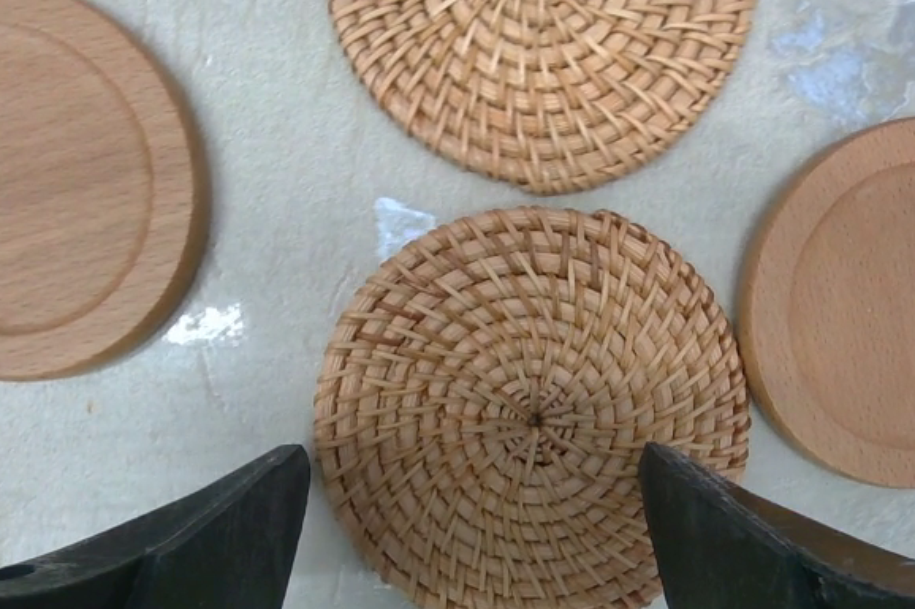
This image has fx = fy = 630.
Prompt: Along the gripper's pointing direction, would the tan coaster at (507, 366) lie beyond a 0.03 m advance?
Response: no

Prompt: Which way should the end effector shift to line up with the light tan disc at (855, 336), left or right?
Response: right

Prompt: How much more forward travel do the fingers need to be level with the light tan disc at (855, 336) in m? No need to be exact. Just the number.
Response: 0.03

